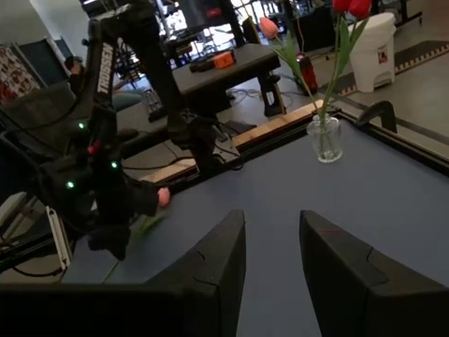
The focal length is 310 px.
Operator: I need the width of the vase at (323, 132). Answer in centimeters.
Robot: Close to 5.8 cm.
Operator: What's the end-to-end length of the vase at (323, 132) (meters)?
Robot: It's 0.084 m long.
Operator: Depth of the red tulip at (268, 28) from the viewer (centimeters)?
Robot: Approximately 63.4 cm.
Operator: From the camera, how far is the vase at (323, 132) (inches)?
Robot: Around 24.6 in.
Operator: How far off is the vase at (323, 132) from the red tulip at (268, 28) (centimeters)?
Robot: That's roughly 24.5 cm.
